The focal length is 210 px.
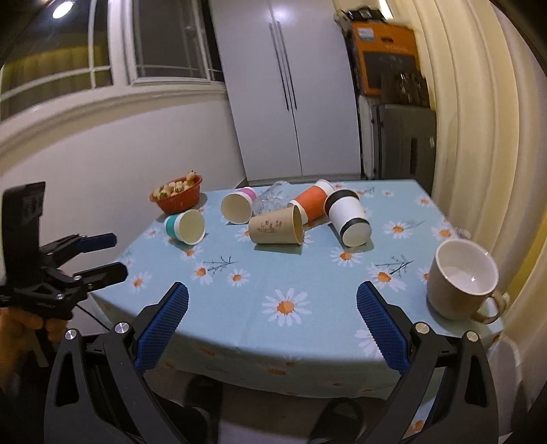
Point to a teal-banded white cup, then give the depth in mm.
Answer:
(185, 227), 421 mm

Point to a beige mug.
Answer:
[461,278]

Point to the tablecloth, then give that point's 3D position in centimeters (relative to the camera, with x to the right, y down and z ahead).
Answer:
(294, 273), at (3.8, 7.3, 32.4)

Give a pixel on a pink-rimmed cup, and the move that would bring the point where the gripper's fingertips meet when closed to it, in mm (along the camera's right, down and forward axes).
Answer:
(238, 205), offset (-75, -86, 339)

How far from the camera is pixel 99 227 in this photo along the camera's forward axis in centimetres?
61.0

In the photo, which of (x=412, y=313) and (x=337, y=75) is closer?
(x=412, y=313)

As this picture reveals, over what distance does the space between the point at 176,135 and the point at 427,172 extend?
150.5cm

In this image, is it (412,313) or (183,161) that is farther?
(183,161)

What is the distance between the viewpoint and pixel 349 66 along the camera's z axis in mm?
1154

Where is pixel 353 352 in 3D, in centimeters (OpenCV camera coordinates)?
(9.3, 14.2, 19.3)

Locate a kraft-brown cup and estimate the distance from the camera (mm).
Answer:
(277,227), 356 mm

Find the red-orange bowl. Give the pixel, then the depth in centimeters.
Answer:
[178,202], 57.6 centimeters

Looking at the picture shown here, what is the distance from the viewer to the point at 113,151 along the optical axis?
646mm

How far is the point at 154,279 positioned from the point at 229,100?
65.71 inches

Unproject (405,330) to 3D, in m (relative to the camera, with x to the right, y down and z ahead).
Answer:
(0.055, 0.042, 0.064)

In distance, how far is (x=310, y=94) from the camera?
1.365 metres

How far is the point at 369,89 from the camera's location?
1025 mm

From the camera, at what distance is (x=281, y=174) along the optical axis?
1.810 meters

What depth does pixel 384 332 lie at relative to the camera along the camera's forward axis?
0.243ft

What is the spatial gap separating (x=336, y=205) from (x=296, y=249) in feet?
0.350

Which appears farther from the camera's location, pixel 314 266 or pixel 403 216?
pixel 403 216

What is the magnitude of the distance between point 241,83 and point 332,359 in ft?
6.007

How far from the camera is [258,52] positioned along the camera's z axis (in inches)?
48.65
